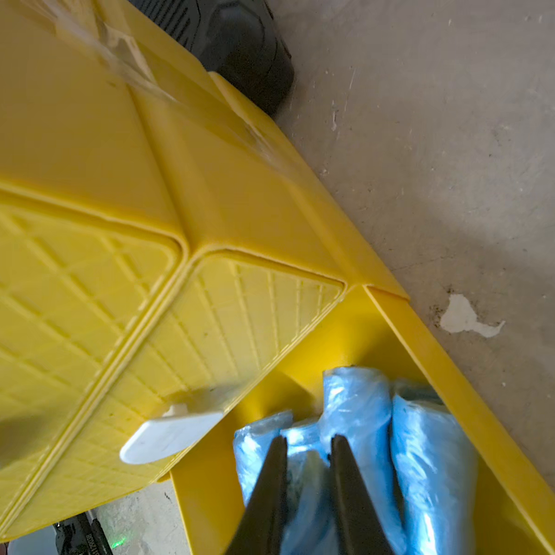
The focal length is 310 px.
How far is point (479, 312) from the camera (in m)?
0.170
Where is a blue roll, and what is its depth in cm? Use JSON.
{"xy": [433, 449], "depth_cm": 13.6}
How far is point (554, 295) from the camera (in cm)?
15.2
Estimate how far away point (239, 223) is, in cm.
9.1
